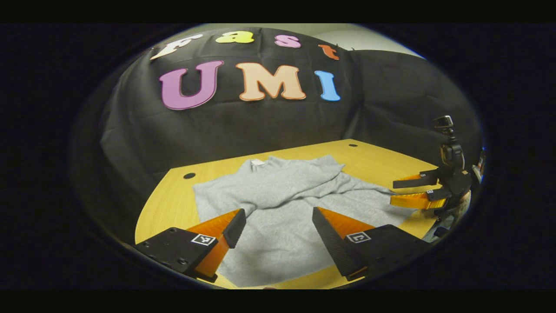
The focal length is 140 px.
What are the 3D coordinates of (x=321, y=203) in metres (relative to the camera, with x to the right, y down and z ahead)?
(0.095, 0.109, 0.278)

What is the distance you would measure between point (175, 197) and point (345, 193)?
0.482 meters

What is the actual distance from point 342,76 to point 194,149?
1.013m

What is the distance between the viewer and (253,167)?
1.573 feet

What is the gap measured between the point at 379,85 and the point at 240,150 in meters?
1.114

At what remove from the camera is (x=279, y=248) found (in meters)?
0.176

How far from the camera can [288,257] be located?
0.519ft

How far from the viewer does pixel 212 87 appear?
0.470 meters

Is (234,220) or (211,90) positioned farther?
(211,90)

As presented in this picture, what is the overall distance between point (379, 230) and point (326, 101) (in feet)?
2.749

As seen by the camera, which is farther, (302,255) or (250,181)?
(250,181)

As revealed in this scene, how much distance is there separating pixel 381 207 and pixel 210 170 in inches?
22.99

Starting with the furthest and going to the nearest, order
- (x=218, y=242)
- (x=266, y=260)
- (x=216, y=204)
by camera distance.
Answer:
(x=216, y=204), (x=266, y=260), (x=218, y=242)

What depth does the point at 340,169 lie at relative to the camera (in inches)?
15.33

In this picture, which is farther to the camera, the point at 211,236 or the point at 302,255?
the point at 302,255

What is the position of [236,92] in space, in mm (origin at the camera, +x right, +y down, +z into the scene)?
(-181, -333, 531)

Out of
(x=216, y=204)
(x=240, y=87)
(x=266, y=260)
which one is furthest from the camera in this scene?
(x=240, y=87)

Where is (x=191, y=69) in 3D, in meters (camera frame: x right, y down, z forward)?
(-0.376, -0.444, 0.392)

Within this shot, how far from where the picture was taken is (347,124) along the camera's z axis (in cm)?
82.5

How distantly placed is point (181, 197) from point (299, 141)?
0.646 m

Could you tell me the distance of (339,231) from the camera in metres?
0.082

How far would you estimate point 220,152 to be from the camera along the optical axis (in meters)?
0.603

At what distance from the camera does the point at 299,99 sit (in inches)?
26.85
